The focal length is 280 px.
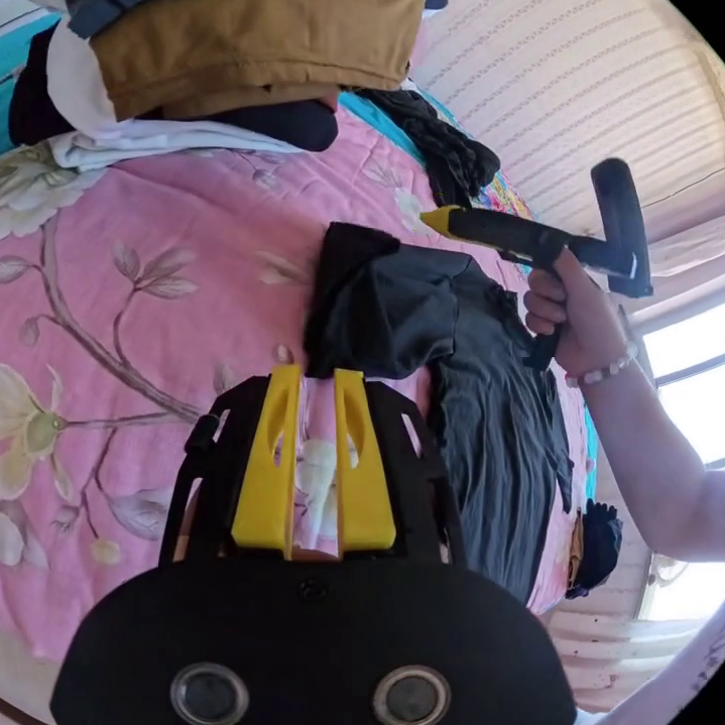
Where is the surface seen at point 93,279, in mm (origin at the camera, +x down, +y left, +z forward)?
(-58, 177, 129)

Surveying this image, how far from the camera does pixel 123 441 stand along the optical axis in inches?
4.93

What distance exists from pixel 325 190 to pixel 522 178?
1.866 metres

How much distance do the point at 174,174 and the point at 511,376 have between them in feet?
1.928

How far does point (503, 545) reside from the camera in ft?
1.209

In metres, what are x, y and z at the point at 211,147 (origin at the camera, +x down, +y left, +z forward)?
(-0.226, 0.148, 0.217)

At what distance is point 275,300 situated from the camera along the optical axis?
0.217 m

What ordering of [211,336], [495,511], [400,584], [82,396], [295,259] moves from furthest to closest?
[495,511]
[295,259]
[211,336]
[82,396]
[400,584]

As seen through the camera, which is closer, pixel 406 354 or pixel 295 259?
pixel 295 259

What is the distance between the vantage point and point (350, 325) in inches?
9.86

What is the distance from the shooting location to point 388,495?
0.072 m

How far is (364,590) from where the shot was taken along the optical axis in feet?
0.148

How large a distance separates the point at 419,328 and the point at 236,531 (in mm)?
291

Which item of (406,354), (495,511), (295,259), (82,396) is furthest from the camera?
(495,511)

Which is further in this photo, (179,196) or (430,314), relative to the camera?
(430,314)

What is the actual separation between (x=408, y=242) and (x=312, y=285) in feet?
0.695

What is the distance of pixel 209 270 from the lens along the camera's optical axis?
188 mm

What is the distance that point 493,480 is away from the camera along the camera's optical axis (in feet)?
1.252

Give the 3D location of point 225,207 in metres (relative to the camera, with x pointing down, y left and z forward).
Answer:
(-0.140, 0.118, 0.211)

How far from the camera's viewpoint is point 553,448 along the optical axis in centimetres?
57.3

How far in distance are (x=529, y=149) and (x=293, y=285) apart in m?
1.942

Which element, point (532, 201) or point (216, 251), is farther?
point (532, 201)

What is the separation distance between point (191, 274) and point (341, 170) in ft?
0.889
